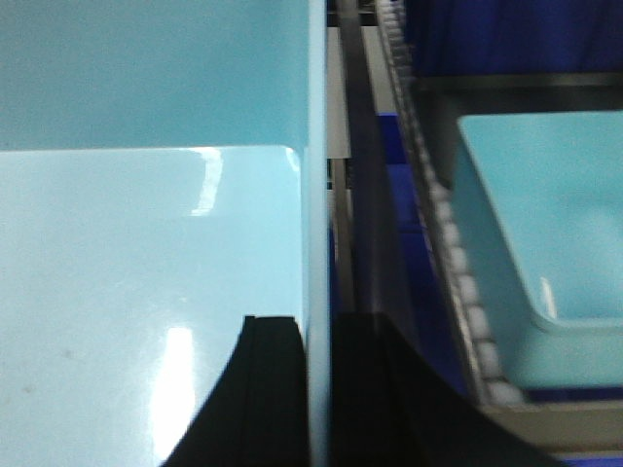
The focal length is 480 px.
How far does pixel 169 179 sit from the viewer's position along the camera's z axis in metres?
0.224

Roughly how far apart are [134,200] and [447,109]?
508mm

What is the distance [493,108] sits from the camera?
2.062 ft

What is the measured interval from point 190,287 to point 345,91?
438 mm

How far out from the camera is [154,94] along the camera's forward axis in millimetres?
207

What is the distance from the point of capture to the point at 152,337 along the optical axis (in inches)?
7.91

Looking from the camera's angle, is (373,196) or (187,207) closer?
(187,207)

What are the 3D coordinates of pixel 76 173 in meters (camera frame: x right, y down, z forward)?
(-0.110, -0.021, 0.228)

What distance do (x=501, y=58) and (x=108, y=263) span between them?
58.4cm

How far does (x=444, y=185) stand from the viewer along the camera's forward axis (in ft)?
1.720

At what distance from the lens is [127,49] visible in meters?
0.195

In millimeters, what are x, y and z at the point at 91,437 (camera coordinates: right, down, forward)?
(-85, 85, 188)

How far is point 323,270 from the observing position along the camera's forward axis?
4.60 inches

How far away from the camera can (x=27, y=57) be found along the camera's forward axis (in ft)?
0.642

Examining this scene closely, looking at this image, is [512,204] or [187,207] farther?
[512,204]

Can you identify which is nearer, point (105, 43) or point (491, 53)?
point (105, 43)

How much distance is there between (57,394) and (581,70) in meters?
0.697

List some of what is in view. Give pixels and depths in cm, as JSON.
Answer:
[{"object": "dark rail", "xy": [361, 175], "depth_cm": 47.6}]
